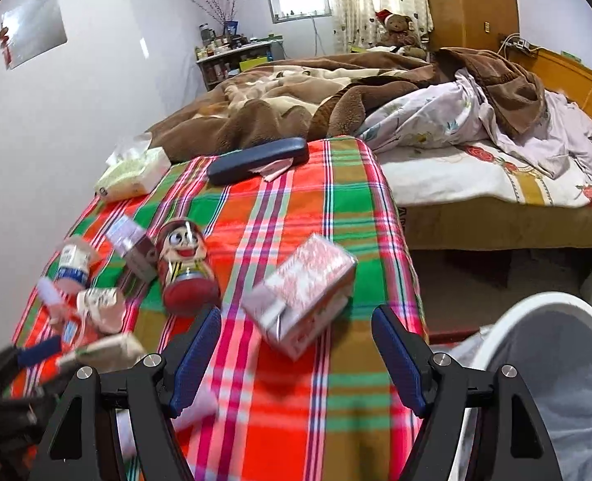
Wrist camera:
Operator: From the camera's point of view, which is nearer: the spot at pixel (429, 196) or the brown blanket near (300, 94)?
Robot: the spot at pixel (429, 196)
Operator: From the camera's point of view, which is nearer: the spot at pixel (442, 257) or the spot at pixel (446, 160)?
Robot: the spot at pixel (446, 160)
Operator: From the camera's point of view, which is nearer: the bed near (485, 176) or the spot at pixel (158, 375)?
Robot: the spot at pixel (158, 375)
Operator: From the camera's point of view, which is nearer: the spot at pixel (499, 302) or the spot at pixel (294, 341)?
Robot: the spot at pixel (294, 341)
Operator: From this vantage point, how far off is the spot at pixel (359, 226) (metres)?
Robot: 0.245 metres
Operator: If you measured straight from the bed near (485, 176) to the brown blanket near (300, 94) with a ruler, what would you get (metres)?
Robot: 0.553 metres
